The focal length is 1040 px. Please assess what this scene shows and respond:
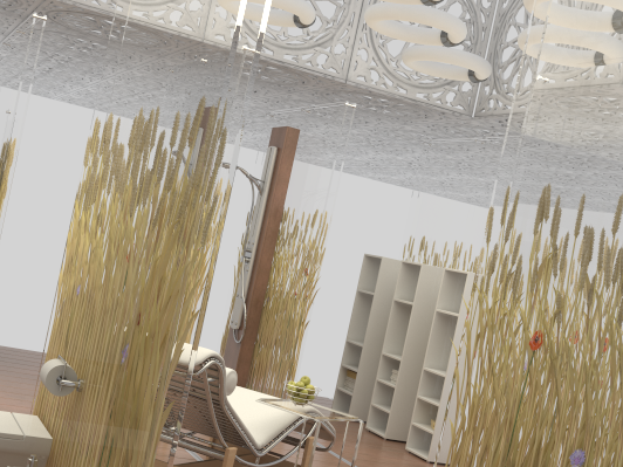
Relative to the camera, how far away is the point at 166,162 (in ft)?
10.7

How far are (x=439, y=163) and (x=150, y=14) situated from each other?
5676mm

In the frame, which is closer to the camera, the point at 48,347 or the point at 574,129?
the point at 574,129

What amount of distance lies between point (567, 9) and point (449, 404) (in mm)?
1460

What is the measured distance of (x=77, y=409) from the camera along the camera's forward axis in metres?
3.69

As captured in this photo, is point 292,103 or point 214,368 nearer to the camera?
point 214,368

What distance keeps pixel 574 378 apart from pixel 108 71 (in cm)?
234

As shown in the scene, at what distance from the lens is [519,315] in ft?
11.6

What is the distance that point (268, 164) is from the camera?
29.8 feet

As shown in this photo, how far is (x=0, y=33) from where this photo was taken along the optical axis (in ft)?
31.9

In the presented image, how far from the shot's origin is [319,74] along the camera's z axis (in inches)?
334

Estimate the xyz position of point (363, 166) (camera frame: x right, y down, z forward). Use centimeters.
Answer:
(75, -96, 1508)

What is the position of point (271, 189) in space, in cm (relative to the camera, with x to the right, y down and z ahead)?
(-35, -39, 902)

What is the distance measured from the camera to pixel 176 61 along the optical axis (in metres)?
3.40

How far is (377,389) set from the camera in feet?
28.8

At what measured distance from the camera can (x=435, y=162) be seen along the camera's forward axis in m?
9.37

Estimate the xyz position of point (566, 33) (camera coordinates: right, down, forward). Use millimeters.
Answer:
(877, -689, 3640)

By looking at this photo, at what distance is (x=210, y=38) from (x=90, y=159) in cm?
146

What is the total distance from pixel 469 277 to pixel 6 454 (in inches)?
182

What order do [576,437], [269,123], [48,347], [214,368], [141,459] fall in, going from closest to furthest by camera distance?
1. [141,459]
2. [576,437]
3. [48,347]
4. [214,368]
5. [269,123]

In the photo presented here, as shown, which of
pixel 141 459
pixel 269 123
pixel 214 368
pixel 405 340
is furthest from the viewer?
pixel 269 123

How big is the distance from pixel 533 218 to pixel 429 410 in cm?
482

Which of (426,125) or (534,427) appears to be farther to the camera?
(426,125)
